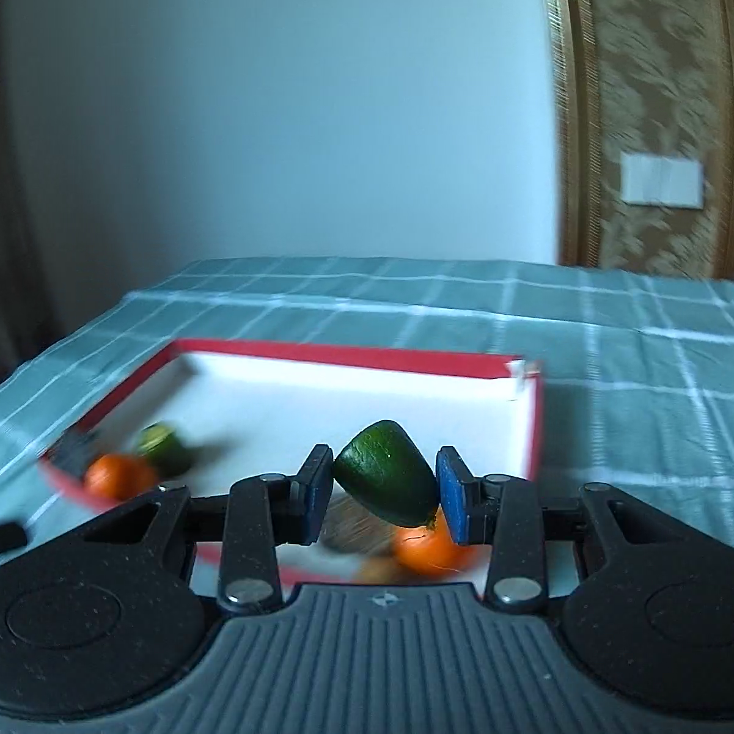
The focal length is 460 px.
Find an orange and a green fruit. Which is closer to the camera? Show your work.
Orange: pixel (118, 475), depth: about 23.9 cm
Green fruit: pixel (380, 467), depth: about 12.2 cm
Comparison: 12.2 < 23.9
Closer: green fruit
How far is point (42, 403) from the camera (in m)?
0.389
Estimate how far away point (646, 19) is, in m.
0.555
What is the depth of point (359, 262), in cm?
66.0
